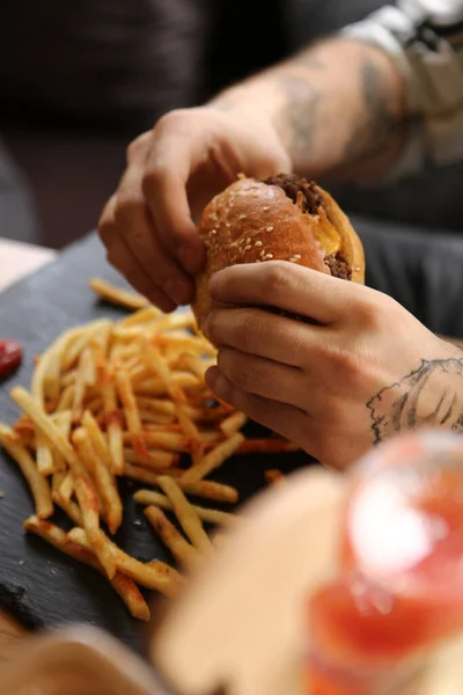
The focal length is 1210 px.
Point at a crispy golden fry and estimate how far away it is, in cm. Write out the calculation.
Position in the image: (92, 561)
Endpoints: (30, 517), (149, 615)
Size in pixels = sqrt((149 - 30)**2 + (615 - 517)**2) = 154 px
Real size ~ 8.1 cm
Distance from the camera = focal length * real size / size in pixels = 1210 * 8.1 / 154 = 63.6 cm
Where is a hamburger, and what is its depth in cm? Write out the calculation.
Position in the image: (276, 231)
Endpoints: (199, 234), (352, 228)
Size in pixels = sqrt((352 - 199)**2 + (234 - 228)**2) = 153 px
Real size ~ 8.2 cm
Distance from the camera = focal length * real size / size in pixels = 1210 * 8.2 / 153 = 64.8 cm
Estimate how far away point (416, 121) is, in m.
0.944
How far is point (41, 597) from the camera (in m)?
0.622
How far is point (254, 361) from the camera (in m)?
0.590
